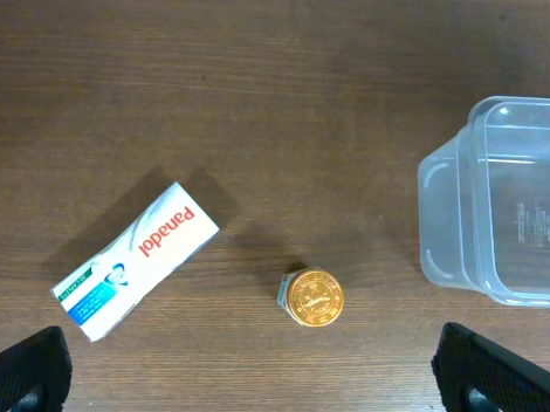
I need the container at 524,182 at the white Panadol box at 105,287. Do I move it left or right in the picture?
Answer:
Left
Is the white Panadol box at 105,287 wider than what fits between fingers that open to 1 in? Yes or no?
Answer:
Yes
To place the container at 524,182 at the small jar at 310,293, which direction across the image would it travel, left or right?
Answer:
Left
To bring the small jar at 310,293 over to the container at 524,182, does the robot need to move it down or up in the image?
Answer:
Up
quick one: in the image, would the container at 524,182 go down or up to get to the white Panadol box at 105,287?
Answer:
Down
